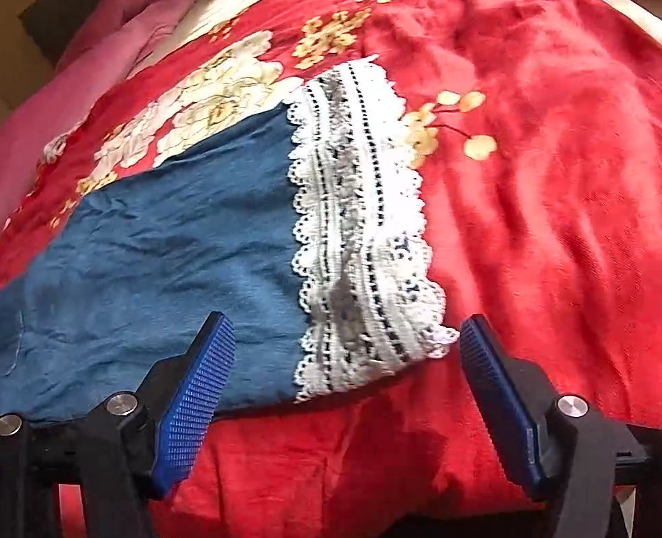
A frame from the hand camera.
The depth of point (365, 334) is fifteen centimetres.
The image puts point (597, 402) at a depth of twelve centimetres.
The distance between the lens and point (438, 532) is fourteen centimetres.
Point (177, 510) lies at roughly nineteen centimetres from the camera.
